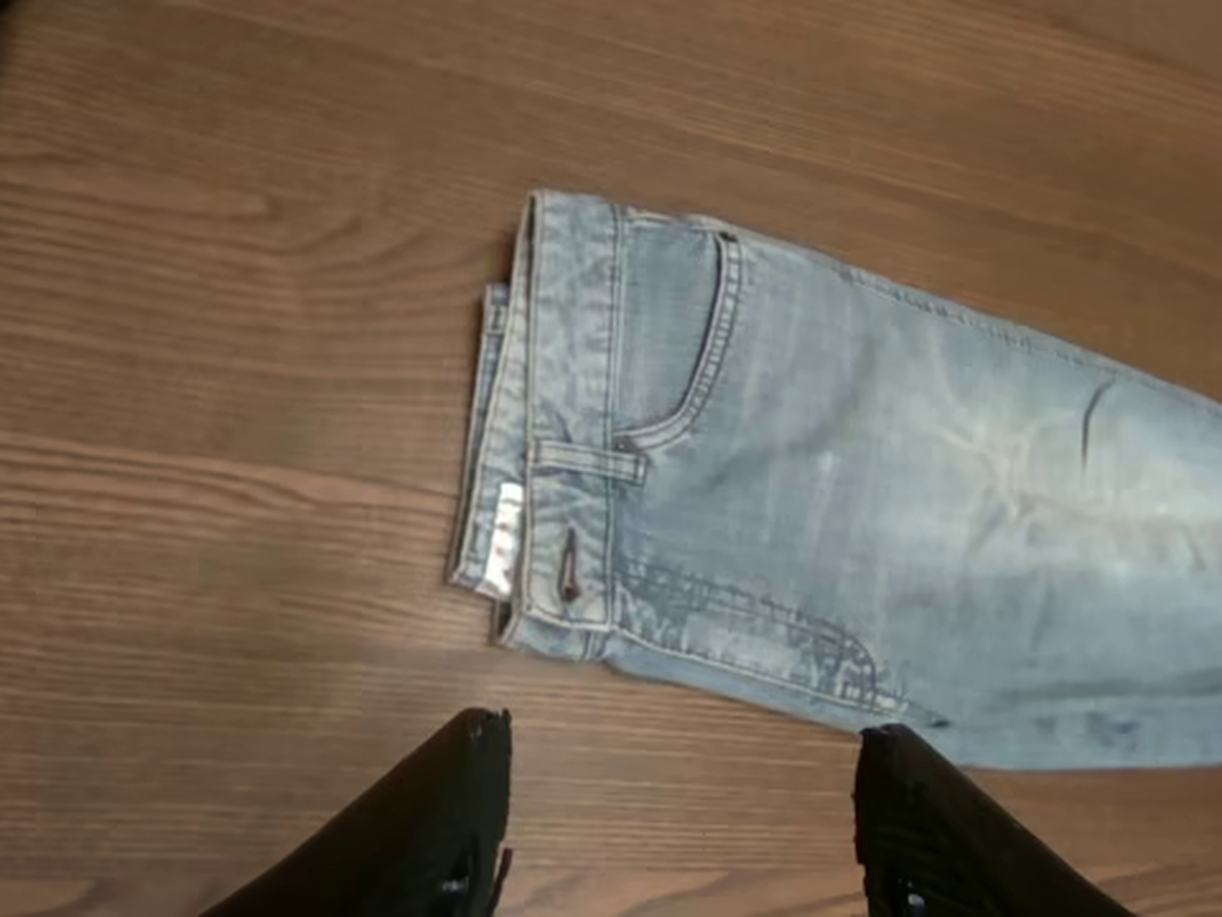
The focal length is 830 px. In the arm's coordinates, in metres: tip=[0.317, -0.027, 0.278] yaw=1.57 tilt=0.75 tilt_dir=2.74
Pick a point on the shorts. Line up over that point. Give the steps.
Shorts: at (836, 505)
Spot straight below the gripper: (463, 675)
Gap right in the image ≈ 0.167 m
Gap up in the image ≈ 0.080 m
Image right, in the arm's axes = (cos(yaw), sin(yaw)) = (cos(1.57), sin(1.57)) = (0.001, 1.000)
Image up, in the arm's axes = (-sin(yaw), cos(yaw)) = (-1.000, 0.001)
Move = gap right × image right + gap up × image up = 0.167 × (0.001, 1.000) + 0.080 × (-1.000, 0.001) = (-0.080, 0.167) m
Goal = tip + move = (0.317, -0.027) + (-0.080, 0.167) = (0.237, 0.140) m
Distance to move = √((-0.080)² + 0.167²) = 0.185 m
Lined up before moving (within 0.02 m)? 0.185 ≥ 0.02, so no
